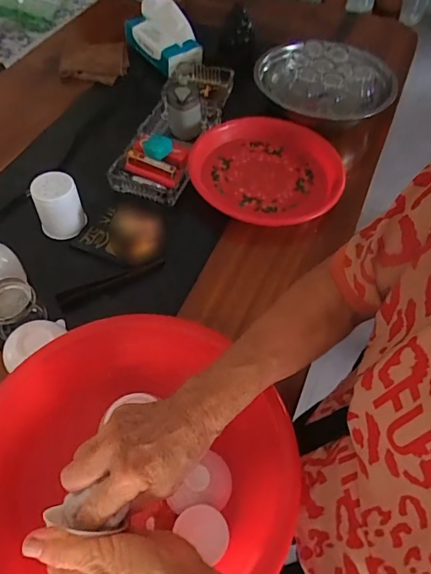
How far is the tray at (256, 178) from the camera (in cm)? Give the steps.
Edges: (187, 171), (345, 171)
Physical span ~ 26.5 cm
Apparent span = 345 - 187 = 158 px
Focal length ~ 450 px
Depth = focal length * physical span / apparent span = 450 * 26.5 / 158 = 75.5 cm
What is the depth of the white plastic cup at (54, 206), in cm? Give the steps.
Edges: (47, 171), (70, 239)
Physical span ~ 10.8 cm
Apparent span = sqrt((70 - 47)**2 + (239 - 171)**2) = 72 px
Depth = focal length * physical span / apparent span = 450 * 10.8 / 72 = 67.5 cm
